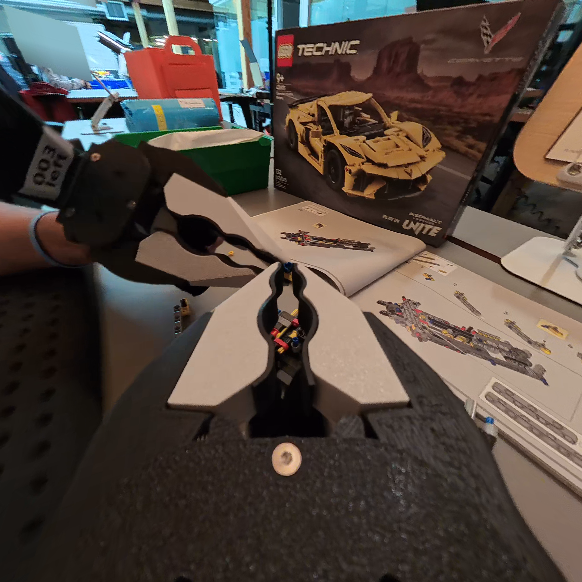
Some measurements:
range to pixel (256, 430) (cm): 18.3
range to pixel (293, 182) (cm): 53.3
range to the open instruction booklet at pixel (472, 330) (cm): 25.9
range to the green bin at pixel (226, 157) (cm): 48.6
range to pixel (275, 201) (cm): 52.7
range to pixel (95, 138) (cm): 98.1
